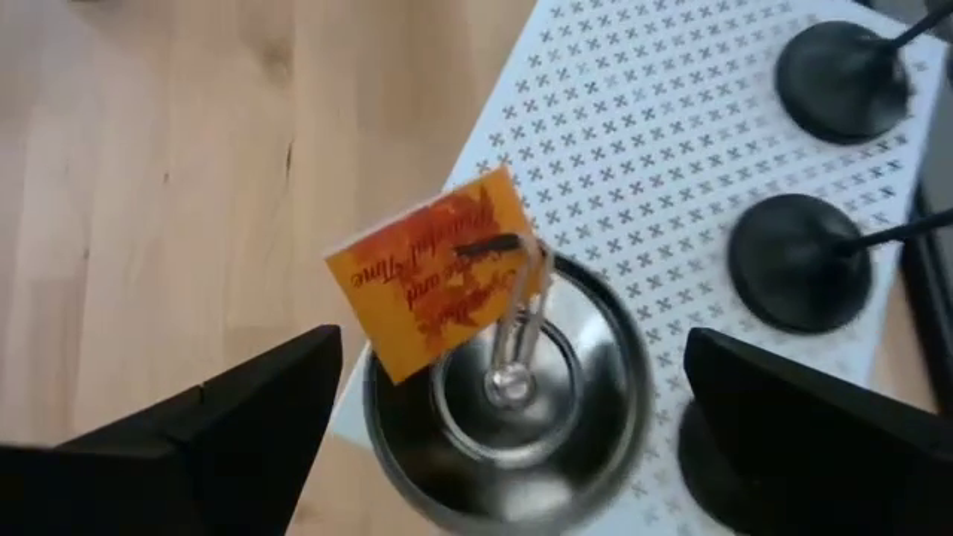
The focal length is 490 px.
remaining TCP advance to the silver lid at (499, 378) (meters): 0.08
